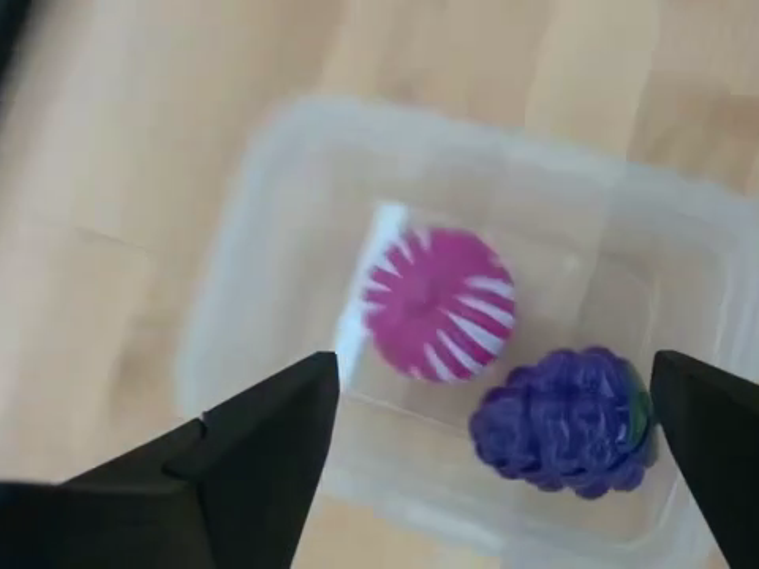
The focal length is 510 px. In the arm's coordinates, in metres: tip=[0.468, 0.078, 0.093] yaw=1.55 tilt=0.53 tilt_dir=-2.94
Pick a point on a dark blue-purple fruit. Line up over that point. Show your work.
Dark blue-purple fruit: at (562, 424)
Going straight down, the gripper lands at: (509, 378)
Gap right in the image ≈ 0.016 m
Gap up in the image ≈ -0.014 m
Image right, in the arm's axes = (cos(yaw), sin(yaw)) = (cos(1.55), sin(1.55)) = (0.021, 1.000)
Image up, in the arm's axes = (-sin(yaw), cos(yaw)) = (-1.000, 0.021)
Move = gap right × image right + gap up × image up = 0.016 × (0.021, 1.000) + (-0.014) × (-1.000, 0.021) = (0.014, 0.016) m
New position = tip + move = (0.468, 0.078) + (0.014, 0.016) = (0.482, 0.094) m
Length of the move = √(0.014² + 0.016²) = 0.021 m
Lined up before the move (within 0.02 m)? 0.021 ≥ 0.02, so no
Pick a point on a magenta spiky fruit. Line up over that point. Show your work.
Magenta spiky fruit: at (438, 305)
Going straight down, the gripper lands at: (509, 378)
Gap right in the image ≈ -0.023 m
Gap up in the image ≈ 0.025 m
Image right, in the arm's axes = (cos(yaw), sin(yaw)) = (cos(1.55), sin(1.55)) = (0.021, 1.000)
Image up, in the arm's axes = (-sin(yaw), cos(yaw)) = (-1.000, 0.021)
Move = gap right × image right + gap up × image up = -0.023 × (0.021, 1.000) + 0.025 × (-1.000, 0.021) = (-0.025, -0.022) m
New position = tip + move = (0.468, 0.078) + (-0.025, -0.022) = (0.443, 0.056) m
Length of the move = √((-0.025)² + (-0.022)²) = 0.033 m
Lined up before the move (within 0.02 m)? 0.033 ≥ 0.02, so no
